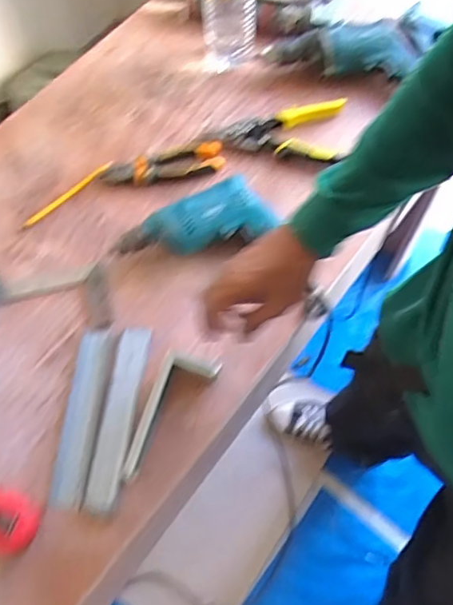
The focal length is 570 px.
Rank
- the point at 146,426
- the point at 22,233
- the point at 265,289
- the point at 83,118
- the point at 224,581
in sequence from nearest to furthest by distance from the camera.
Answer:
the point at 265,289 < the point at 146,426 < the point at 22,233 < the point at 83,118 < the point at 224,581

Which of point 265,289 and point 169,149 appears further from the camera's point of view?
point 169,149

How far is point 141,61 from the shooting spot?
95.5 cm

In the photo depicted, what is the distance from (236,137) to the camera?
86.7cm

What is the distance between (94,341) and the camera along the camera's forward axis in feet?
2.472

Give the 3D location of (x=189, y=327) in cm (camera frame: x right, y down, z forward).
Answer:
(-5.0, 3.3, 75.0)

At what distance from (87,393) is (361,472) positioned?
83.7 cm

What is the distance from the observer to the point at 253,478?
1.320 meters

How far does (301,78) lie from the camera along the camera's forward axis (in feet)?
2.994

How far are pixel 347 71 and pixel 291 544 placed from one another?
98.4 centimetres

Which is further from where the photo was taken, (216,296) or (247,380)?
(247,380)

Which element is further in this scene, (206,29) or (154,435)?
(206,29)

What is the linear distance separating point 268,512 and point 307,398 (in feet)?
0.927

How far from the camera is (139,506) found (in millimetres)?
665

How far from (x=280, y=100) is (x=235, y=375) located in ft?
1.511

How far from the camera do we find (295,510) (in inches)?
51.79

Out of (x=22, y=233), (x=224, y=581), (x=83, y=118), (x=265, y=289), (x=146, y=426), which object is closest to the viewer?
(x=265, y=289)

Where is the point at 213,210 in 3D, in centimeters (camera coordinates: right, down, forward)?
(-1.8, -12.6, 77.4)

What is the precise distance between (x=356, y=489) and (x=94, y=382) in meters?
0.830

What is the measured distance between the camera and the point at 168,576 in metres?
1.204

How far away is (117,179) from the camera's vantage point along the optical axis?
837 mm

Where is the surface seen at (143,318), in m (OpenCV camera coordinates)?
(-0.115, 0.022, 0.777)

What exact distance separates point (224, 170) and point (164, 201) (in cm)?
10.1
